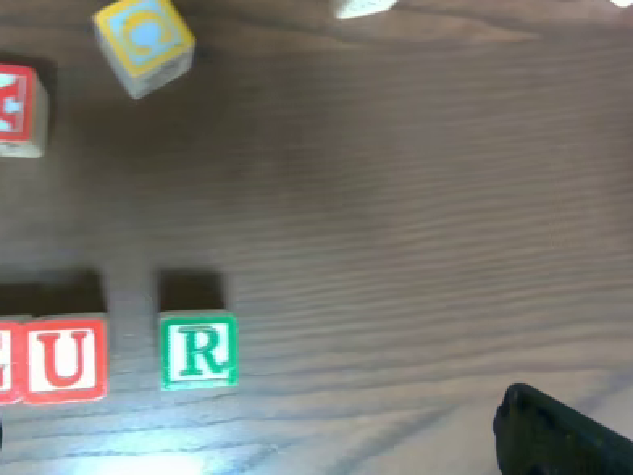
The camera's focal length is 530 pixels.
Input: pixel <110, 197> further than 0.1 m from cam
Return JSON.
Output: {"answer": true}
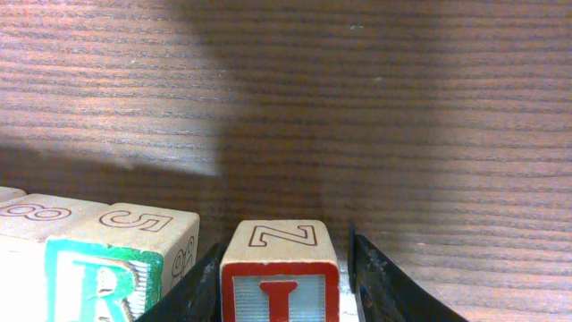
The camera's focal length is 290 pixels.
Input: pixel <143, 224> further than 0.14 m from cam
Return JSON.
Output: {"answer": false}
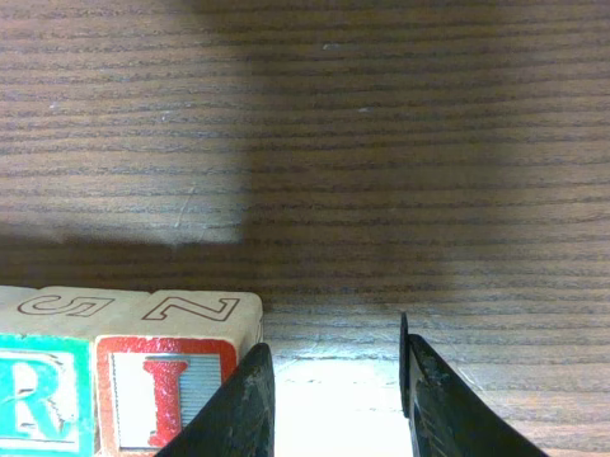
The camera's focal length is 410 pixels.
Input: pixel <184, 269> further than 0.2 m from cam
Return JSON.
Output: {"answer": false}
